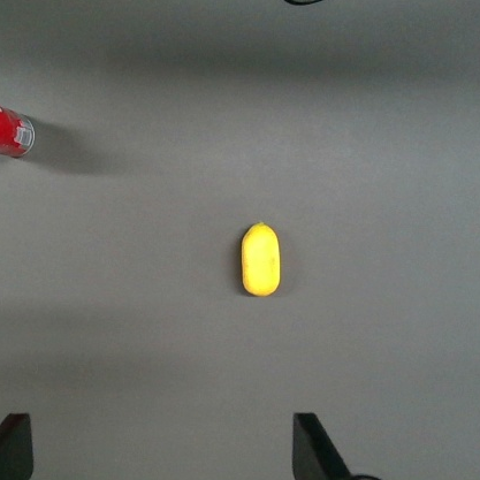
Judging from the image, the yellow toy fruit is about 9 centimetres long.
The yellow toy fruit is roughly 4 centimetres across.
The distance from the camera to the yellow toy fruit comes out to 51 centimetres.
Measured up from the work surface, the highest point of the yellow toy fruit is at 5 centimetres.
